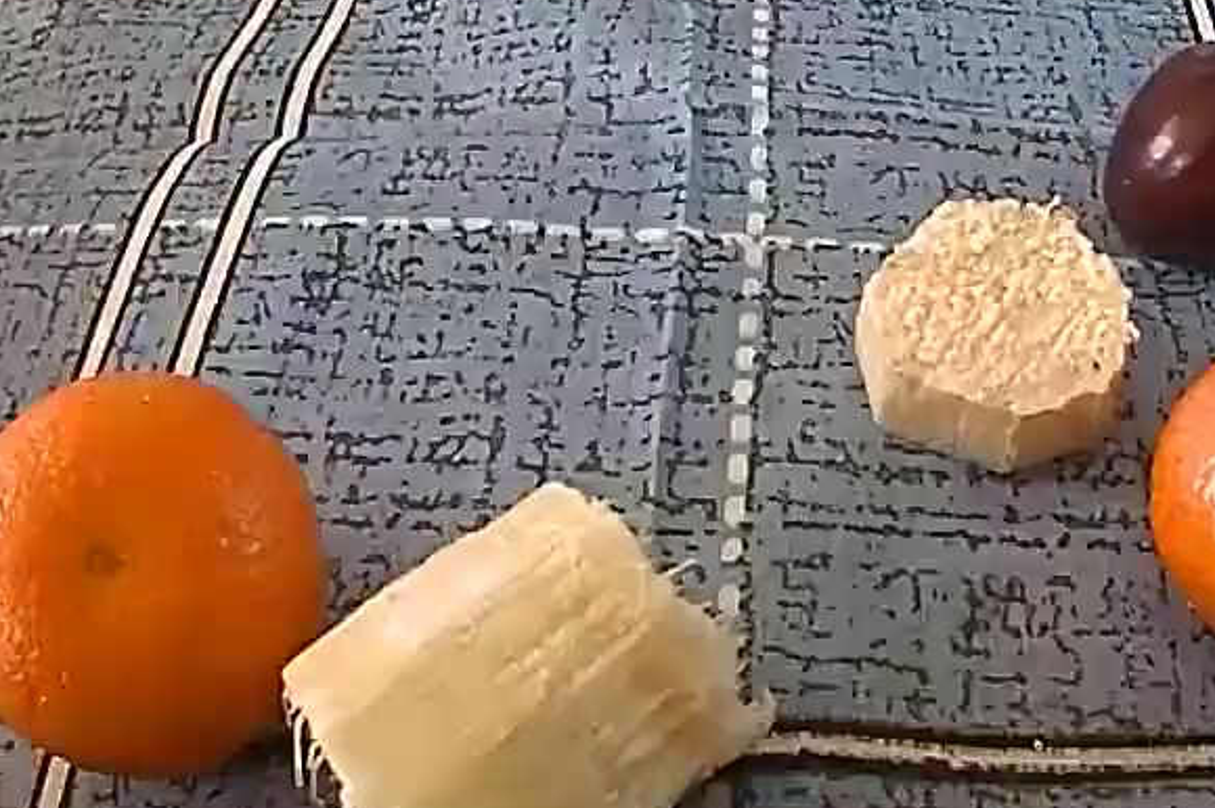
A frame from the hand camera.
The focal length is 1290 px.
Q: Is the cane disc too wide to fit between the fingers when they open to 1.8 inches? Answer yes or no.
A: no
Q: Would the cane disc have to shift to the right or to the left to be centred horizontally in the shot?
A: left
